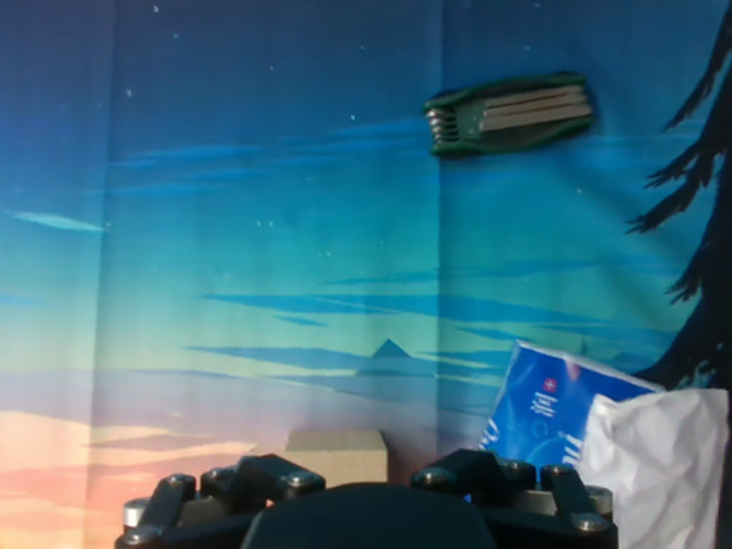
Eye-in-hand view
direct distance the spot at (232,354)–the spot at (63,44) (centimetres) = 22
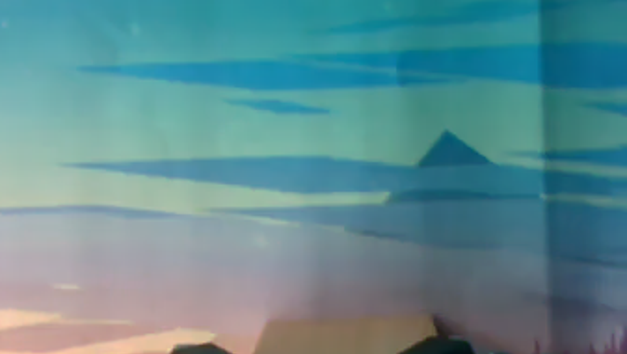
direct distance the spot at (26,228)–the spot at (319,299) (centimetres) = 11
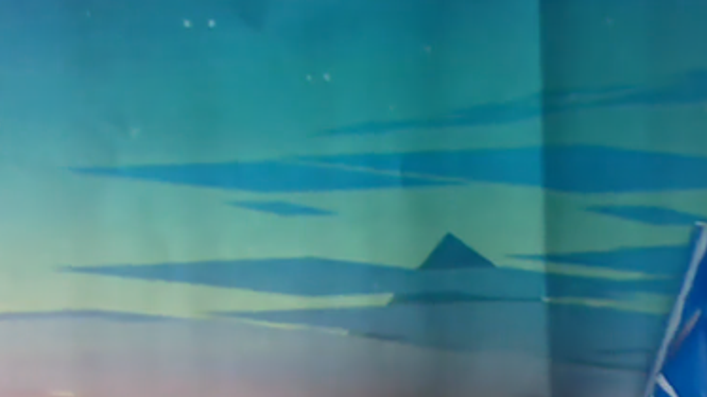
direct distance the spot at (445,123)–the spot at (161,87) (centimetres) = 10
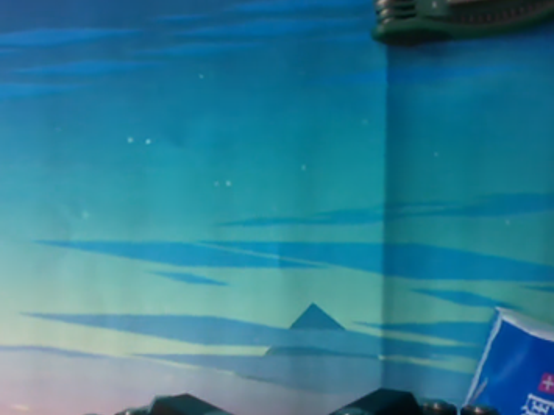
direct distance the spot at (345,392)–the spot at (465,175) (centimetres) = 11
